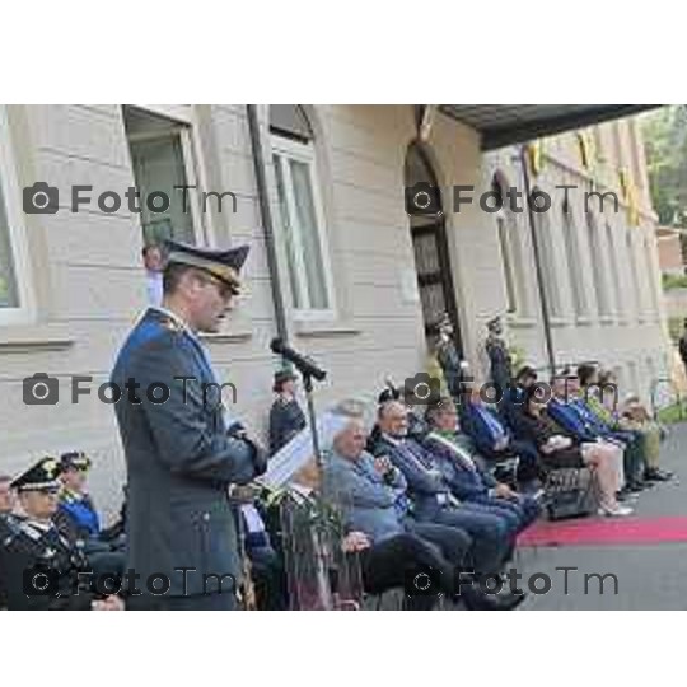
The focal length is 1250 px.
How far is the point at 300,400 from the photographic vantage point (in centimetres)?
879

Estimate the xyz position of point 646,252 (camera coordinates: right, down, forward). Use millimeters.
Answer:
(6412, -1922, 26372)

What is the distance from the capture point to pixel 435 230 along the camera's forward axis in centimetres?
1423

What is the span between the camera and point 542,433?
9.91 metres

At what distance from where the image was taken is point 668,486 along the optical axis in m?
11.0

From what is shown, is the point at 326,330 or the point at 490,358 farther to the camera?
the point at 490,358

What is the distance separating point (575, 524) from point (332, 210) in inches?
126

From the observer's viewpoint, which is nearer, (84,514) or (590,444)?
(84,514)

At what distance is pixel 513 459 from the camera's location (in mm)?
9376

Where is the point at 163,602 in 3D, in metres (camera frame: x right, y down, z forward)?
(-0.54, 0.78, 3.74)

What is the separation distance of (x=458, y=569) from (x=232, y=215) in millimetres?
3428

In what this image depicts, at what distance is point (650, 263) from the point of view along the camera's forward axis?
26.5 metres

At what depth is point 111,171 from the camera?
7400mm

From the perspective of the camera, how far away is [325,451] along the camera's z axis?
19.3 feet

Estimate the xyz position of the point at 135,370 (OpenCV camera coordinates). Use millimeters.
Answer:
(-602, 79, 3617)

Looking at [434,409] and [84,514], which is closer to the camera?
[84,514]

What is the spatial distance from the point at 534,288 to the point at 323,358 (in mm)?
7792

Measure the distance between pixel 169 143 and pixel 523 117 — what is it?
7304 millimetres

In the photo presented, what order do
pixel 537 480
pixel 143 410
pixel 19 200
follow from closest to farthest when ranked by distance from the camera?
pixel 143 410 < pixel 19 200 < pixel 537 480

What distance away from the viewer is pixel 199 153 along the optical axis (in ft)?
28.5

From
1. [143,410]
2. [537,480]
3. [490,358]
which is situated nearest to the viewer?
[143,410]

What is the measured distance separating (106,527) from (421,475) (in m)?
1.76

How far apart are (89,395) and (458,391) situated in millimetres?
4186
